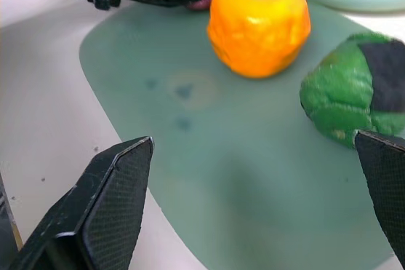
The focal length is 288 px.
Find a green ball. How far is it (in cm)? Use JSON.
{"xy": [362, 89], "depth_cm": 14.2}
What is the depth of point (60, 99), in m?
0.23
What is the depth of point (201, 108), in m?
0.20
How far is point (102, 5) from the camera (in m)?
0.25
